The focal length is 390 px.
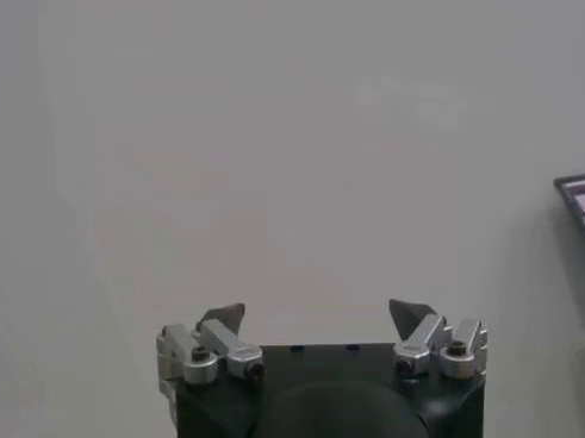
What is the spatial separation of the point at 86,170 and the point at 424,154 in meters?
0.567

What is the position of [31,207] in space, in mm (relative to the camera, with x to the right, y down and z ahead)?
(-435, -19, 667)

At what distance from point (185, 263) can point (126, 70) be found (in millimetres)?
351

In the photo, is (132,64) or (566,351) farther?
(132,64)

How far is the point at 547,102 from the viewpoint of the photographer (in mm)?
659

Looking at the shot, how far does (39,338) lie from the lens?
623mm

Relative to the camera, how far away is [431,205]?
0.633 m

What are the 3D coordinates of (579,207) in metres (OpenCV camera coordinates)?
(0.432, -0.017, 0.569)

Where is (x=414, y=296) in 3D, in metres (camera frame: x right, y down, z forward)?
(0.191, 0.123, 0.607)

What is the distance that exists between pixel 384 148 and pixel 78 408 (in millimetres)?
633

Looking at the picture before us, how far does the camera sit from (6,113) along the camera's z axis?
0.693 metres

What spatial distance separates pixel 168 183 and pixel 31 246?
245 mm

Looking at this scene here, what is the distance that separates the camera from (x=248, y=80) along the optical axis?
0.682 m

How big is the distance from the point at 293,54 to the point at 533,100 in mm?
422

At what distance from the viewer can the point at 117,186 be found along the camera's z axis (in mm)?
664

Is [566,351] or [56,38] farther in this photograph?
[56,38]

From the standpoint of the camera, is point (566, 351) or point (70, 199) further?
point (70, 199)

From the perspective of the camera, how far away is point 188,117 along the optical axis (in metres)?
0.676

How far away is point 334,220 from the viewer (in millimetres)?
637

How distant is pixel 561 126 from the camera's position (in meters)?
0.651

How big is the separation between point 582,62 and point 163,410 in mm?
914
